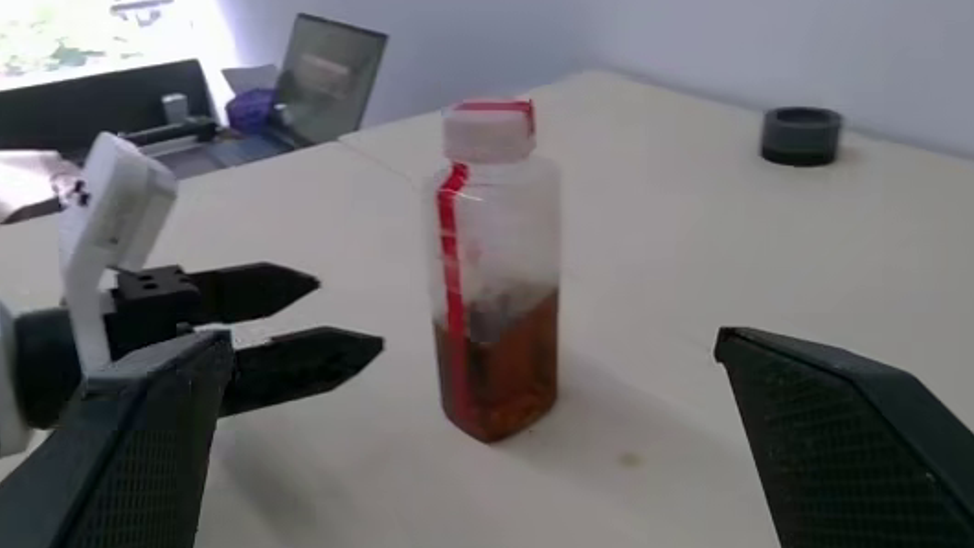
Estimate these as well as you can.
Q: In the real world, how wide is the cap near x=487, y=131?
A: 3.5 cm.
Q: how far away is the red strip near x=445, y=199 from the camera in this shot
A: 29.7 cm.
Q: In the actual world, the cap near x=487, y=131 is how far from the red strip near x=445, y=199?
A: 3.2 cm.
